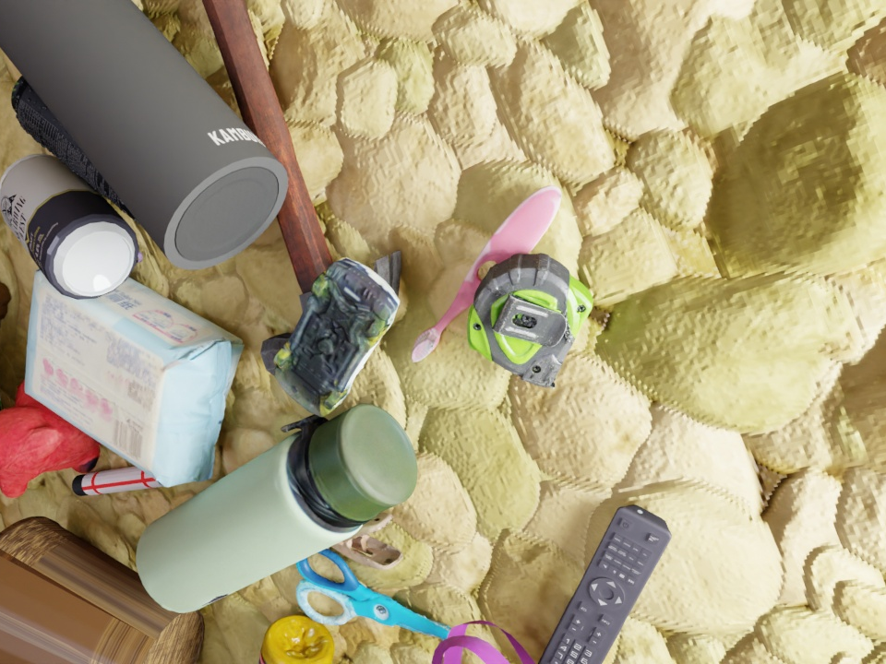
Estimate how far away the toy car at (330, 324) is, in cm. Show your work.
Edges: (400, 253), (286, 393)
Real span parallel to the image plane ≈ 10.6 cm
Span in pixels = √((400 - 286)² + (393 - 253)²) = 181 px
Focal length ≈ 850 px
Distance from the camera = focal length · real span / span in pixels = 850 · 10.6 / 181 = 49.8 cm
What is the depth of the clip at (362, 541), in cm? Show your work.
Edges: (332, 546), (391, 520)
Real span parallel to the image plane ≈ 4.4 cm
Span in pixels = √((391 - 332)² + (546 - 520)²) = 64 px
Distance from the camera = focal length · real span / span in pixels = 850 · 4.4 / 64 = 58.4 cm
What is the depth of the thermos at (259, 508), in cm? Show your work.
Edges: (147, 593), (404, 431)
Real span parallel to the image plane ≈ 20.7 cm
Span in pixels = √((404 - 147)² + (593 - 431)²) = 304 px
Distance from the camera = focal length · real span / span in pixels = 850 · 20.7 / 304 = 57.9 cm
